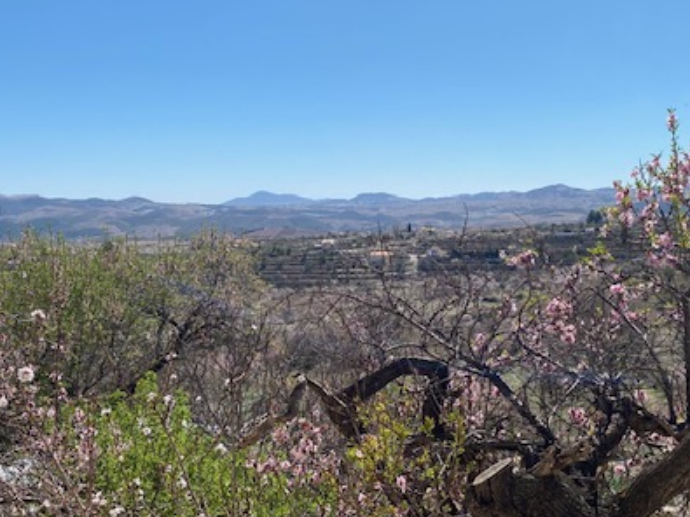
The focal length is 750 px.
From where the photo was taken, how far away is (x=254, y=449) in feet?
27.5

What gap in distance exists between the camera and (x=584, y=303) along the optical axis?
697cm

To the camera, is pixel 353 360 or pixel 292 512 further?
pixel 353 360

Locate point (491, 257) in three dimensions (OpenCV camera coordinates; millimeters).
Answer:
(1862, -9, 9376)

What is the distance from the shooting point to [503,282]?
7.84 m

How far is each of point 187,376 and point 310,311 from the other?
8.68 m

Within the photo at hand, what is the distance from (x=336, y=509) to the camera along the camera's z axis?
538cm

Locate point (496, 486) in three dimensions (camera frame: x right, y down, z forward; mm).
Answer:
(987, 1481, 4783)

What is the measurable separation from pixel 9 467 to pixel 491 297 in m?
5.16

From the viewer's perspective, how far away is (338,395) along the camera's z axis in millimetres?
6265

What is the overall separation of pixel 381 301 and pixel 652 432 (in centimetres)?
273

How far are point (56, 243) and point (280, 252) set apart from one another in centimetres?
2743

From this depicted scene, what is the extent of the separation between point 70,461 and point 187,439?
3.98 feet

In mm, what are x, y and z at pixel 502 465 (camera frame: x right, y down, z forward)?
(1032, 1360, 4835)

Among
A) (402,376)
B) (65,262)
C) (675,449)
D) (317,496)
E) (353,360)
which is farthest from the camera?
(65,262)

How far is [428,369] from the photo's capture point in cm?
595

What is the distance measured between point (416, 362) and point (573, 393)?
4.21 feet

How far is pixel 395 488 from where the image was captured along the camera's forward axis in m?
4.62

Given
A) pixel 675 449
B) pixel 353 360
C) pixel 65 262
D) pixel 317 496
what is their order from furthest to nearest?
pixel 65 262 → pixel 353 360 → pixel 317 496 → pixel 675 449

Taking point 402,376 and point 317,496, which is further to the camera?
point 402,376

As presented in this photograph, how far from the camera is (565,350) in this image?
693 centimetres

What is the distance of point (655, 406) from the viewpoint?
25.1ft

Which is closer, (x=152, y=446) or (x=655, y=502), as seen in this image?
(x=655, y=502)
